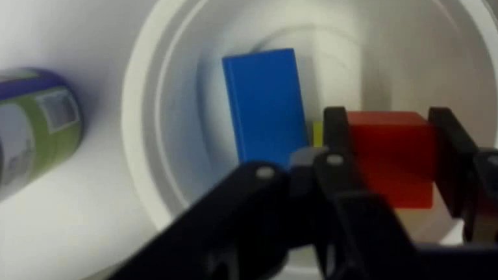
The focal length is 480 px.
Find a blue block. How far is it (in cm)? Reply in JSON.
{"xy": [260, 73], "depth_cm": 21.8}
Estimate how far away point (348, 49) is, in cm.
24.5
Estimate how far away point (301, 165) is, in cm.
13.2
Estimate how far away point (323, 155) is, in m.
0.129
